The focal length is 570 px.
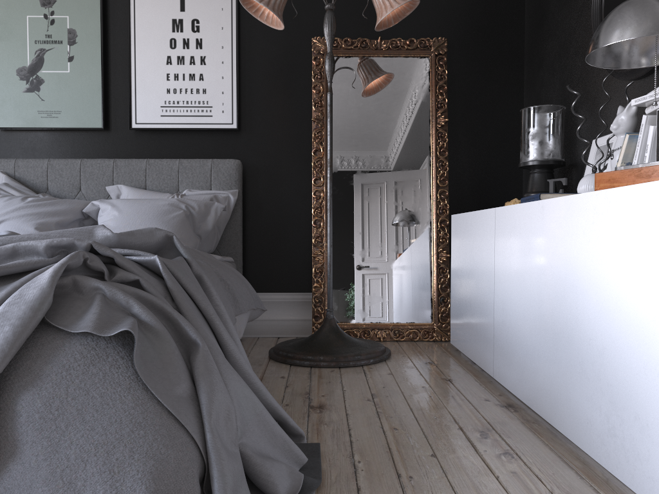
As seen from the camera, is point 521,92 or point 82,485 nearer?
point 82,485

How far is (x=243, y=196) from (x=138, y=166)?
76 centimetres

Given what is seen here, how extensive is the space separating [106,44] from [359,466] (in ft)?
11.9

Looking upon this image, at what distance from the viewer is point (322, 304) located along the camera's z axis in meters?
4.04

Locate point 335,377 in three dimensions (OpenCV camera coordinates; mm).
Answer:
(32, 628, 3015)

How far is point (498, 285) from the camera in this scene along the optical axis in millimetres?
2737

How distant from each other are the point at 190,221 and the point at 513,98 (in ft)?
8.21

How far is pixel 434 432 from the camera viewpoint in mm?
2167

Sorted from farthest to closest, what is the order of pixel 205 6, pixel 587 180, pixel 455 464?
1. pixel 205 6
2. pixel 587 180
3. pixel 455 464

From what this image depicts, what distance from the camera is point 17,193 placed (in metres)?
3.79

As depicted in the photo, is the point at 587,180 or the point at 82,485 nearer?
the point at 82,485

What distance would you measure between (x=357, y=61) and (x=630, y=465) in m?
3.33

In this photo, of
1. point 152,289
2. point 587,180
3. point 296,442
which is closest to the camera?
point 152,289

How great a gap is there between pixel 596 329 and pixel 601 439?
0.33m

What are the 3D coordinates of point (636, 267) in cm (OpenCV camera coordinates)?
(83, 2, 154)

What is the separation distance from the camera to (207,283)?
203cm

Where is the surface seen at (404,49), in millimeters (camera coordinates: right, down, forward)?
(546, -1521, 4158)

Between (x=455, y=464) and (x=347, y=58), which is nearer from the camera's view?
(x=455, y=464)

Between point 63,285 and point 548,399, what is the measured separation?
172 cm

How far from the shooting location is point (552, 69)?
12.2 ft

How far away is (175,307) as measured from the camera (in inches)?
70.5

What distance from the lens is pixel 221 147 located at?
420cm

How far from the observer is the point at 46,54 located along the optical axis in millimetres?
4101
